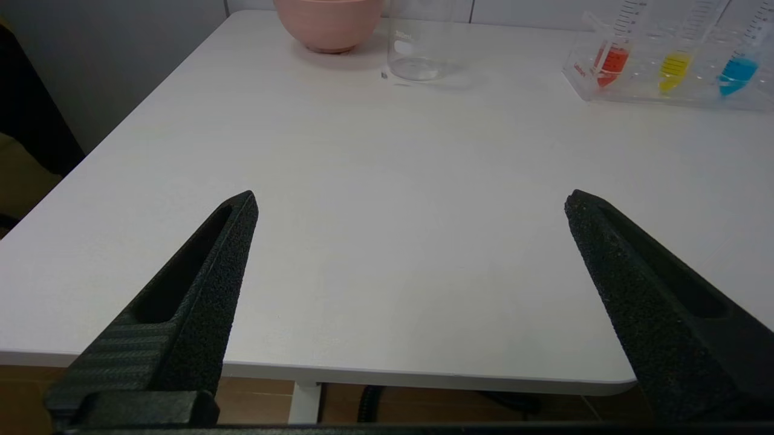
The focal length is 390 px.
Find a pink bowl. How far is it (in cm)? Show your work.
Position in the image: (331, 25)
Edge pixels: (284, 26), (375, 26)
Apparent size = 375 − 284 = 91 px
Physical size ≈ 11.4 cm
Depth = focal length × physical size ÷ apparent size = 390 × 11.4 ÷ 91 = 48.9 cm
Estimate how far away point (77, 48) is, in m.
0.710
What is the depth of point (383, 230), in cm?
29.2
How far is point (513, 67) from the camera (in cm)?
50.3
